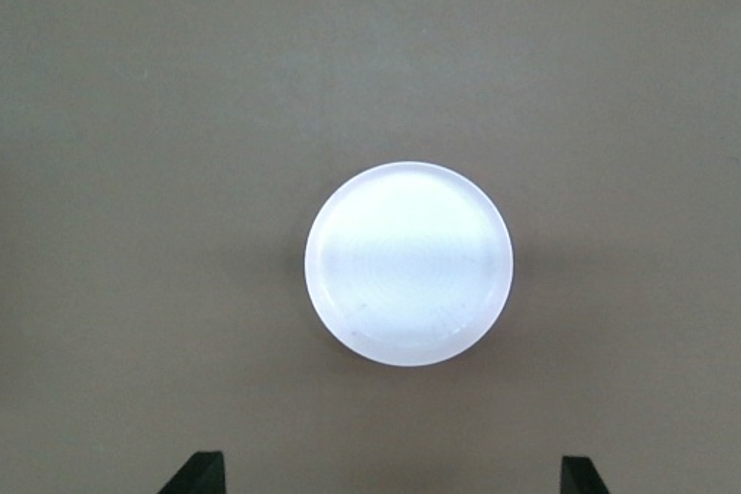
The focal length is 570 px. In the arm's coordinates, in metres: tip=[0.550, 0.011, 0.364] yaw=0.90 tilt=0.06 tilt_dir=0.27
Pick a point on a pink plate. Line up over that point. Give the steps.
Pink plate: at (408, 264)
Where the gripper would land: (401, 267)
Offset right in the image ≈ 0.008 m
Offset up in the image ≈ 0.003 m
Image right, in the arm's axes = (cos(yaw), sin(yaw)) = (cos(0.90), sin(0.90)) = (0.622, 0.783)
Image up, in the arm's axes = (-sin(yaw), cos(yaw)) = (-0.783, 0.622)
Move = offset right × image right + offset up × image up = 0.008 × (0.622, 0.783) + 0.003 × (-0.783, 0.622) = (0.003, 0.008) m
New position = tip + move = (0.550, 0.011) + (0.003, 0.008) = (0.553, 0.019) m
Length of the move = √(0.003² + 0.008²) = 0.009 m
Lined up before moving (within 0.02 m)? 0.009 < 0.02, so yes
